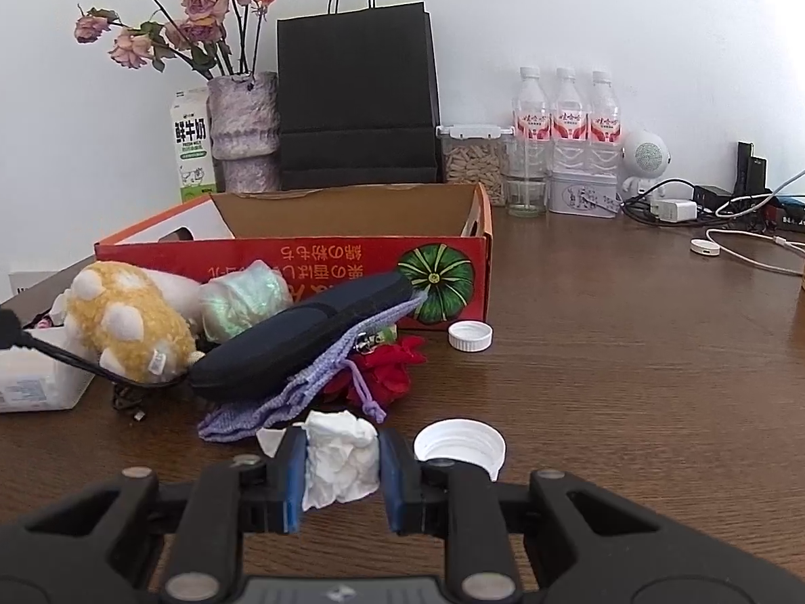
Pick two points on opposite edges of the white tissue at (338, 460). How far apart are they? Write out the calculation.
Real span ≈ 2.5 cm
Edges: (334, 413), (343, 502)
Span in pixels = sqrt((343 - 334)^2 + (502 - 413)^2) = 89 px
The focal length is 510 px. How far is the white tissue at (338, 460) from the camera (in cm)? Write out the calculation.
Depth = focal length * real span / span in pixels = 510 * 2.5 / 89 = 14.3 cm
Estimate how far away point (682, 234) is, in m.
0.570
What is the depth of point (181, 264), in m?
0.384
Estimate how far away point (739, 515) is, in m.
0.163
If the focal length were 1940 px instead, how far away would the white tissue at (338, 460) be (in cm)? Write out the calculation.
Depth = focal length * real span / span in pixels = 1940 * 2.5 / 89 = 54.5 cm
